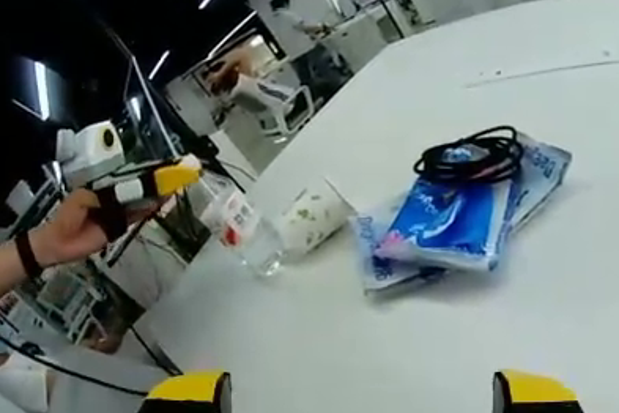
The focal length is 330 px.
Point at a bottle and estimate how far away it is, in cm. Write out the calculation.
Position in the image: (222, 208)
Edge pixels: (220, 239), (252, 208)
Span in pixels = sqrt((252 - 220)**2 + (239 - 208)**2) = 45 px
Real span ~ 5.3 cm
Depth = focal length * real span / span in pixels = 330 * 5.3 / 45 = 38.9 cm
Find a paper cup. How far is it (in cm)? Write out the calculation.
Position in the image: (317, 213)
Edge pixels: (284, 242), (339, 193)
Span in pixels = sqrt((339 - 284)**2 + (242 - 193)**2) = 74 px
Real span ~ 8.2 cm
Depth = focal length * real span / span in pixels = 330 * 8.2 / 74 = 36.6 cm
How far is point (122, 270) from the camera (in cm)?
149.0
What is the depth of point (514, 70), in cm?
45.8
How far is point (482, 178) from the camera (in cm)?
27.2
